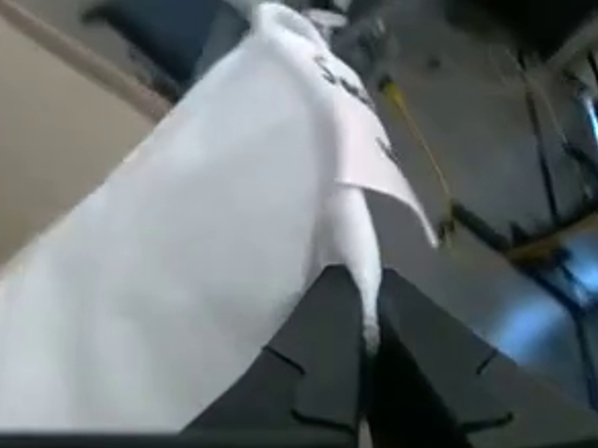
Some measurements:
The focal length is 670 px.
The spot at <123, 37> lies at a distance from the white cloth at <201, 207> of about 1.18 metres.
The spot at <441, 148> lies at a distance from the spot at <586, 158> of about 1.73 metres.
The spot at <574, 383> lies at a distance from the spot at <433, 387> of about 2.96 metres.
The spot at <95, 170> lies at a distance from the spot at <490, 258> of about 2.75 metres.
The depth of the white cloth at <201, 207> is 0.14 metres.
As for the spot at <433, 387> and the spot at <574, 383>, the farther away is the spot at <574, 383>.
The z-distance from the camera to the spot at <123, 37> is 1.22 metres.
